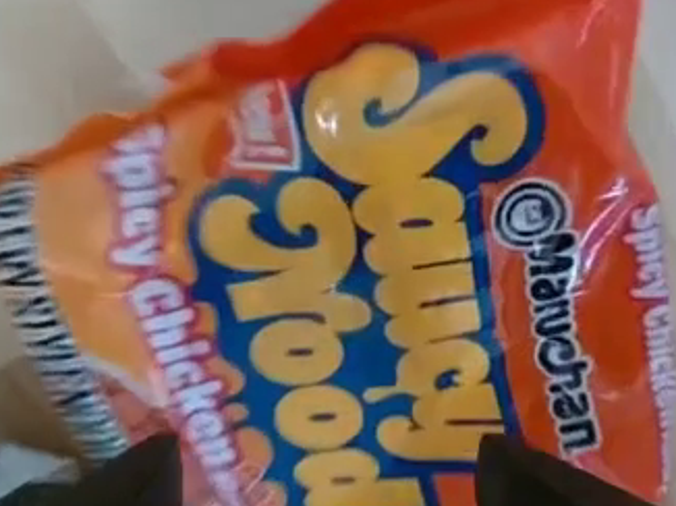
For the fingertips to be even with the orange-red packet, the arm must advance 8mm.
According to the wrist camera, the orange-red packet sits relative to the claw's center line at 31mm up.
